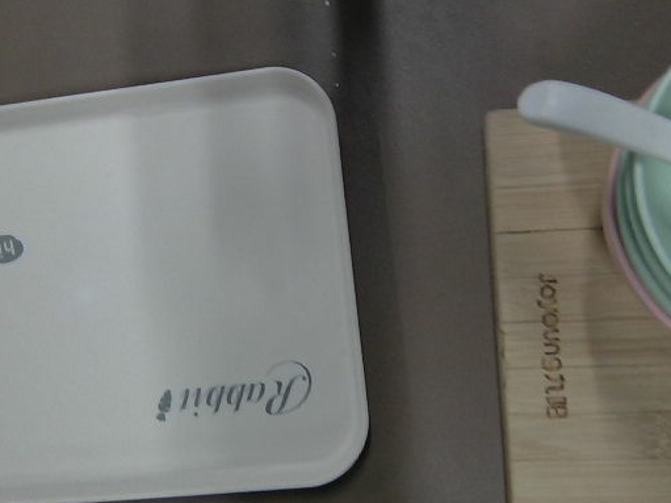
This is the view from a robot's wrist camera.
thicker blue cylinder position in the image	Not in this picture.
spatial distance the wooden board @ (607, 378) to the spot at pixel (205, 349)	17.9 cm.
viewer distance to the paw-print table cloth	Not in frame.
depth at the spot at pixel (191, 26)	30.6 cm.
